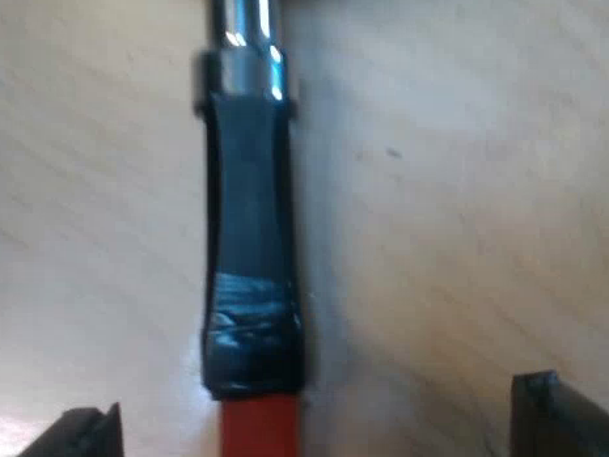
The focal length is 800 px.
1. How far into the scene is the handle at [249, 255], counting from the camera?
Close to 0.188 metres.
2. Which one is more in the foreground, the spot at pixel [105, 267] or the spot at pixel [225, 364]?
The spot at pixel [225, 364] is closest.
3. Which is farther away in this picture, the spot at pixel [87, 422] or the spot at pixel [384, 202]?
The spot at pixel [384, 202] is more distant.
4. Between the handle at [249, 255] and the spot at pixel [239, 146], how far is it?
Roughly 0.026 metres in a straight line.
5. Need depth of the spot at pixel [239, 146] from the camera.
About 0.187 metres.
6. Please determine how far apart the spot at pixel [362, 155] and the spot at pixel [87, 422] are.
About 0.135 metres, straight-line.
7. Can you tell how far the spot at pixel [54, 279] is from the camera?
Looks like 0.218 metres.
